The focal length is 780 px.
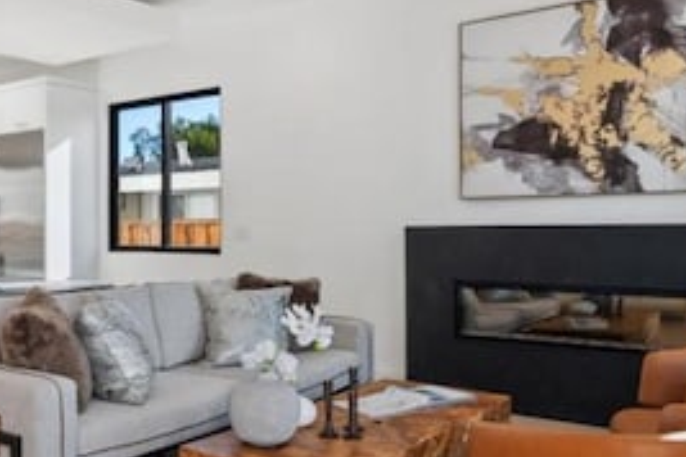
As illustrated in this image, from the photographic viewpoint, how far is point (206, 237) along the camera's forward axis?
6.72 m

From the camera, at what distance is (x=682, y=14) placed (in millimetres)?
4784

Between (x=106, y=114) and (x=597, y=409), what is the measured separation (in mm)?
4925

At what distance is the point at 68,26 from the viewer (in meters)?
5.48

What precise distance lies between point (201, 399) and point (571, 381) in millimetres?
2550

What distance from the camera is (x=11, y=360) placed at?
297 centimetres

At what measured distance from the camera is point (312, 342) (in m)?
3.19

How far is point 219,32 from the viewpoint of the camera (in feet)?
21.5

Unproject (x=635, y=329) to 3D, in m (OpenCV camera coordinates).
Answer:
(1.64, 0.58, 4.95)

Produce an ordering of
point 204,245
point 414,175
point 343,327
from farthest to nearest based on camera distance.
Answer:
1. point 204,245
2. point 414,175
3. point 343,327

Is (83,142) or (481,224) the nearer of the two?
(481,224)

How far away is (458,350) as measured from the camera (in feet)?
17.7

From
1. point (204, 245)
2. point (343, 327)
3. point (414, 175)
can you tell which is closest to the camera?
point (343, 327)

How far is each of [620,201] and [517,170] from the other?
0.61 m

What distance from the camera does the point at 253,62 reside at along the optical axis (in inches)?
252

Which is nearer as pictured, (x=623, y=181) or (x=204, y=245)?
(x=623, y=181)

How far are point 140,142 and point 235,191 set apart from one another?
1.31 meters

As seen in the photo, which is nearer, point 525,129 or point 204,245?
point 525,129

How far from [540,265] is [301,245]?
1.84 metres

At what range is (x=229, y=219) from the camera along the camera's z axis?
21.4ft

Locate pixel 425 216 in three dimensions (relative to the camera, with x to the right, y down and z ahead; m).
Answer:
(0.53, -0.09, 5.60)

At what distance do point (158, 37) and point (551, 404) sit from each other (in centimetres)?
385

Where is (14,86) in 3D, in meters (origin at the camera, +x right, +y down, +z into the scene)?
(-3.23, -1.41, 7.13)
